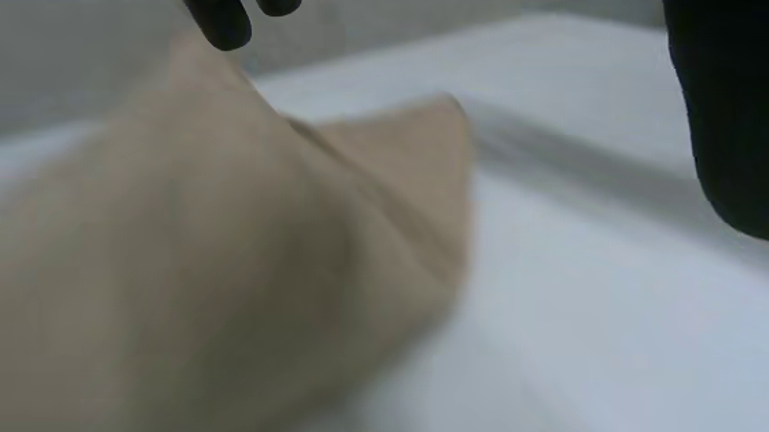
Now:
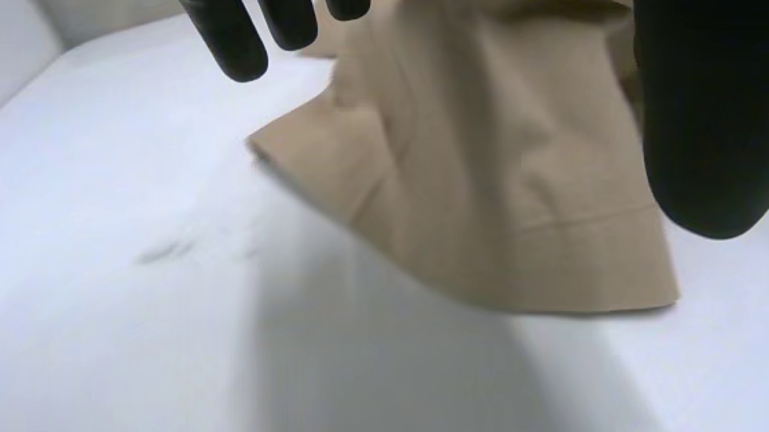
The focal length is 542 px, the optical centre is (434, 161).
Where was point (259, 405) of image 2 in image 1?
out of view
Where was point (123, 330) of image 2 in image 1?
out of view
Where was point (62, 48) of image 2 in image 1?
out of view
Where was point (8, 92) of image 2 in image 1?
out of view
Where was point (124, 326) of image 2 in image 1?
out of view
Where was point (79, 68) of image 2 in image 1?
out of view
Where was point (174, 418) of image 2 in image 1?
out of view
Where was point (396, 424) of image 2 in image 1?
out of view
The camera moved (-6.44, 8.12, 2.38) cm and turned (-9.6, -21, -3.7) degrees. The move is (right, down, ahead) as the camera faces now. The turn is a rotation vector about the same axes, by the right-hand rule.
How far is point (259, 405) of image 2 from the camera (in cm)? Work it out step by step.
Match in image 1: out of view, so can't triangulate
Depth ≈ 18.1 cm
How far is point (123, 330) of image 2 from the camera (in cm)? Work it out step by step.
Match in image 1: out of view, so can't triangulate
Depth ≈ 22.4 cm
